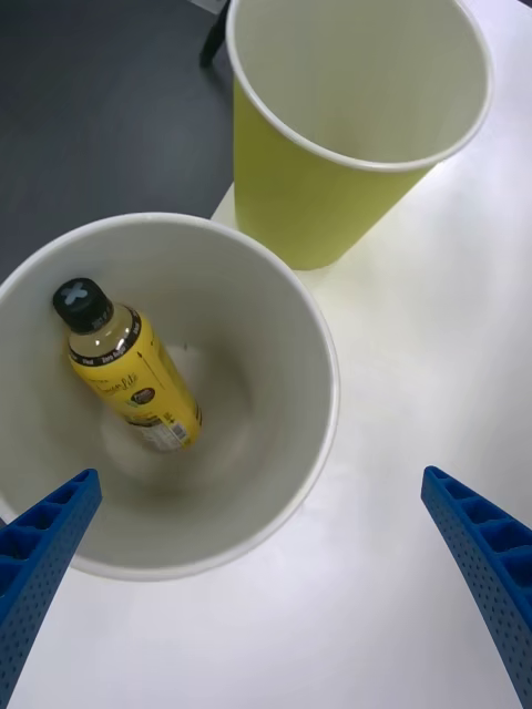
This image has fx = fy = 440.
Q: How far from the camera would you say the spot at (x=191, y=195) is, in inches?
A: approximately 52.9 inches
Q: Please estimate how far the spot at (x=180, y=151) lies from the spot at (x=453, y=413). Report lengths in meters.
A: approximately 1.222 meters
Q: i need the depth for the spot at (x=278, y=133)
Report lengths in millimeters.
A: approximately 302 millimeters
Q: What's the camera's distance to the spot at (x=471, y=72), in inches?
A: approximately 13.8 inches
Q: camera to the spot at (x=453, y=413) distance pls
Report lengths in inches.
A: approximately 20.4 inches
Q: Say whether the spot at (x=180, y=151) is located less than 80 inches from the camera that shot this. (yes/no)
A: yes
